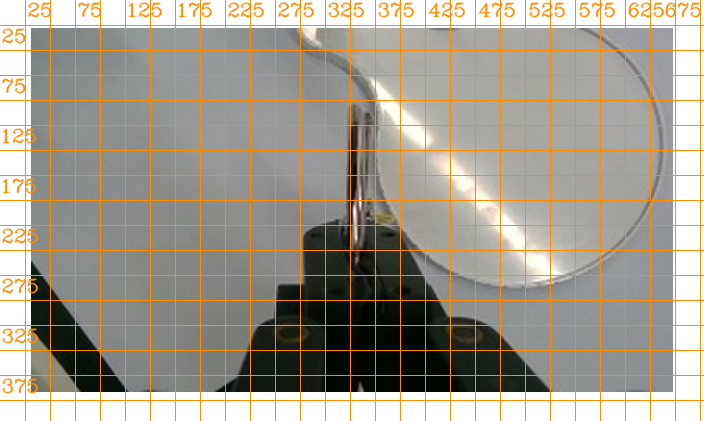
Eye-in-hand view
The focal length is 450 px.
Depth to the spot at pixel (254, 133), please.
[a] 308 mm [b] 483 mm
a
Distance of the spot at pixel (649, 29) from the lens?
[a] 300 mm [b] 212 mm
a
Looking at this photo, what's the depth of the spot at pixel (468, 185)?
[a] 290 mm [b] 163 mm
a
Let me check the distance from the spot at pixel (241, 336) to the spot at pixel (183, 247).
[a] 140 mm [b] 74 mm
b
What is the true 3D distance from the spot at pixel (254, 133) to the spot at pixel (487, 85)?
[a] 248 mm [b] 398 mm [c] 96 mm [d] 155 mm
d
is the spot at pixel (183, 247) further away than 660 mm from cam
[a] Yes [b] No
b
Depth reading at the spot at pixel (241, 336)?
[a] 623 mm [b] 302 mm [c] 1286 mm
b
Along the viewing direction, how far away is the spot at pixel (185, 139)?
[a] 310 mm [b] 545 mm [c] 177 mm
a
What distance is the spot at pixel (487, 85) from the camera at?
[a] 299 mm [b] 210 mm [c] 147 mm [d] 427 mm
a
